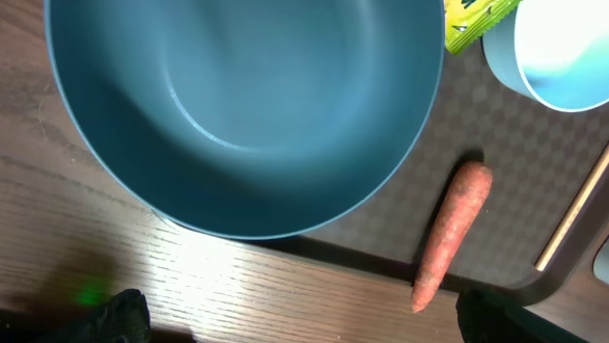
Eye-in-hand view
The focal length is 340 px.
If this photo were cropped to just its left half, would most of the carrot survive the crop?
no
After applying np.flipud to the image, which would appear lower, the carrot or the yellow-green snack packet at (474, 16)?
the yellow-green snack packet
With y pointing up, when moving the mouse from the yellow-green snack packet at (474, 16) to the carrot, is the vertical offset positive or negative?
negative
